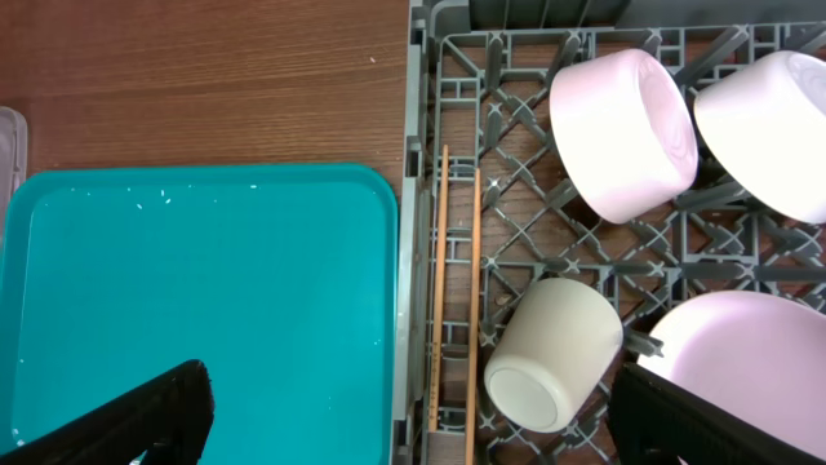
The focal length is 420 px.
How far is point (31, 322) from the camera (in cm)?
42.9
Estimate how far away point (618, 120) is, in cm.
24.7
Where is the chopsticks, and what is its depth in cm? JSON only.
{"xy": [475, 278], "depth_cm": 35.0}
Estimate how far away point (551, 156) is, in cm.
37.0
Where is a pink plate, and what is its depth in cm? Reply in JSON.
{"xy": [755, 355], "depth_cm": 25.2}
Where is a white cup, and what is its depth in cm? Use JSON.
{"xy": [553, 355], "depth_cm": 24.8}
